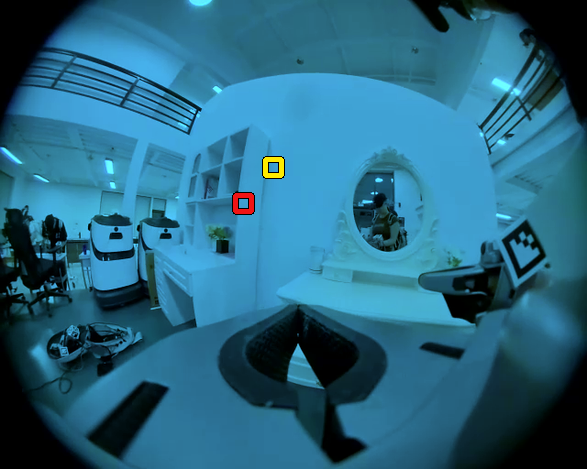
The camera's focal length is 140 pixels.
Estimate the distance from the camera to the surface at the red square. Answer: 99.7 centimetres.
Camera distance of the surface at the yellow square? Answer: 114.5 centimetres.
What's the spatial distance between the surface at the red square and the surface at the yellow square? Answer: 43.7 centimetres.
